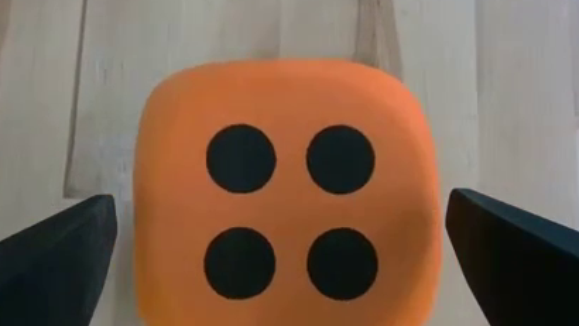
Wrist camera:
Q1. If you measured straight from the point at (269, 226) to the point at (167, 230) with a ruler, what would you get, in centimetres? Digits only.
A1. 2.5

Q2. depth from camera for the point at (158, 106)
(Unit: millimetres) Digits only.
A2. 116

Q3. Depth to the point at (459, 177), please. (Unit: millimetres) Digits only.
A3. 204

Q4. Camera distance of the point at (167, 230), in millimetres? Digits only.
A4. 111

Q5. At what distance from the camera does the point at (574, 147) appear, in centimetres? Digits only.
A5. 21.1

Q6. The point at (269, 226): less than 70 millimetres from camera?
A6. no

